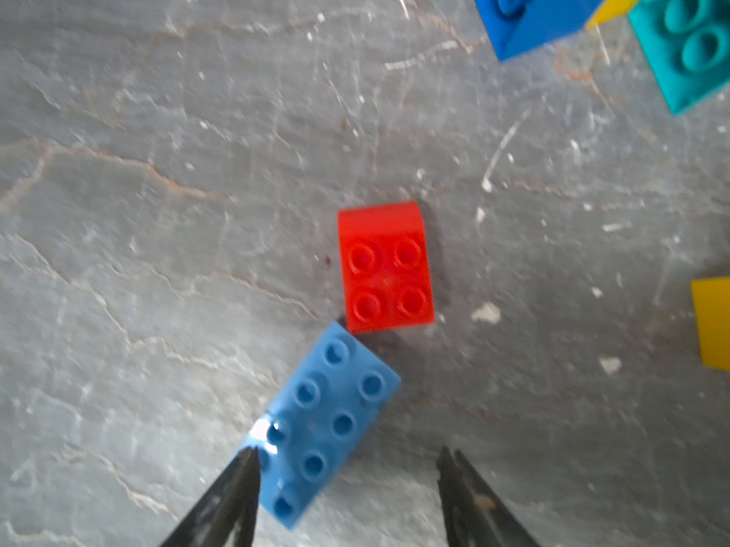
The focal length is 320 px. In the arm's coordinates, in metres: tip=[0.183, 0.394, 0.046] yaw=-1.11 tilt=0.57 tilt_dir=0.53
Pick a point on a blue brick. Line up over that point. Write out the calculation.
Blue brick: at (324, 420)
Where the gripper would land: (357, 447)
Gap right in the picture ≈ -0.012 m
Gap up in the picture ≈ 0.008 m
Picture right, in the arm's axes = (cos(yaw), sin(yaw)) = (cos(-1.11), sin(-1.11)) = (0.445, -0.896)
Picture up, in the arm's axes = (-sin(yaw), cos(yaw)) = (0.896, 0.445)
Move = gap right × picture right + gap up × picture up = -0.012 × (0.445, -0.896) + 0.008 × (0.896, 0.445) = (0.002, 0.014) m
Goal = tip + move = (0.183, 0.394) + (0.002, 0.014) = (0.185, 0.408) m
Length of the move = √(0.002² + 0.014²) = 0.014 m
Lined up before the move (within 0.02 m)? 0.014 < 0.02, so yes
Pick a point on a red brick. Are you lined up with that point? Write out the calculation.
Red brick: at (386, 265)
Where the gripper would land: (357, 447)
Gap right in the picture ≈ 0.010 m
Gap up in the picture ≈ 0.058 m
Picture right, in the arm's axes = (cos(yaw), sin(yaw)) = (cos(-1.11), sin(-1.11)) = (0.445, -0.896)
Picture up, in the arm's axes = (-sin(yaw), cos(yaw)) = (0.896, 0.445)
Move = gap right × picture right + gap up × picture up = 0.010 × (0.445, -0.896) + 0.058 × (0.896, 0.445) = (0.056, 0.017) m
Goal = tip + move = (0.183, 0.394) + (0.056, 0.017) = (0.239, 0.411) m
Length of the move = √(0.056² + 0.017²) = 0.059 m
Lined up (within 0.02 m)? 0.059 ≥ 0.02, so no
